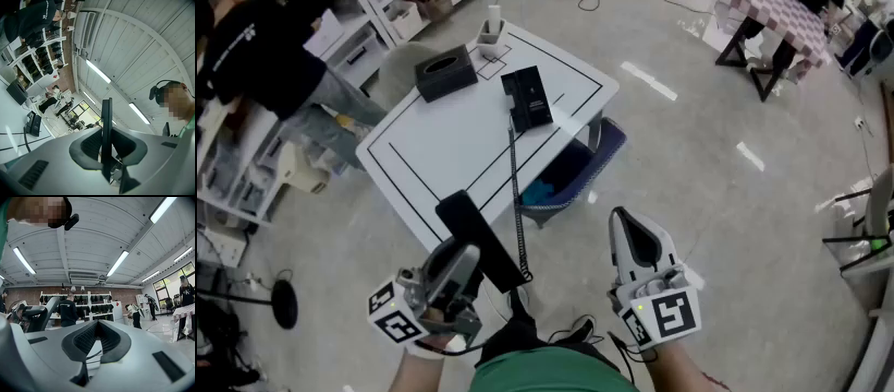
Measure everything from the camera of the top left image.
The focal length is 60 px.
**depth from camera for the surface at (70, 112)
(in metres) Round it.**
5.15 m

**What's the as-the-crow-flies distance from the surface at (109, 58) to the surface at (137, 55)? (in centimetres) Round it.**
93 cm

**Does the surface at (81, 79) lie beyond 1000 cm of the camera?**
Nope

